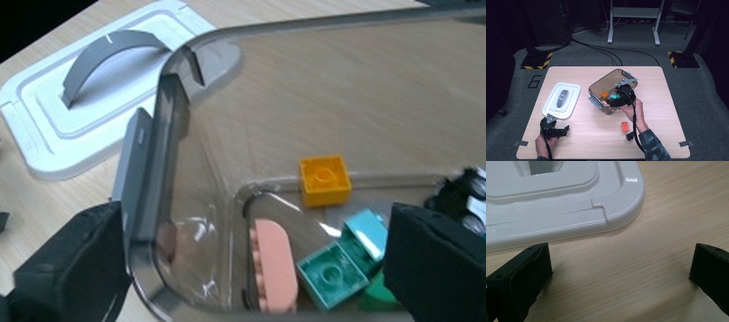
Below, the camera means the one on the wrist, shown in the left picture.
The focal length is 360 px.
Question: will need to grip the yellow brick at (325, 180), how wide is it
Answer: 3.7 centimeters.

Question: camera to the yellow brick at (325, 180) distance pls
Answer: 26.6 centimeters.

